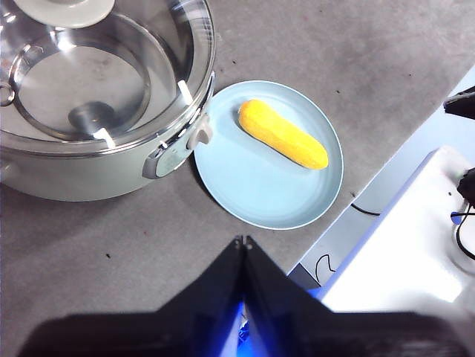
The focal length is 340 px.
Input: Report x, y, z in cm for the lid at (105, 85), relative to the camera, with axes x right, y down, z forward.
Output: (-15.1, -10.2, 37.0)
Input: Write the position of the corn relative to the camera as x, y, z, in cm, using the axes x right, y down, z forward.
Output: (2.1, -7.3, 41.0)
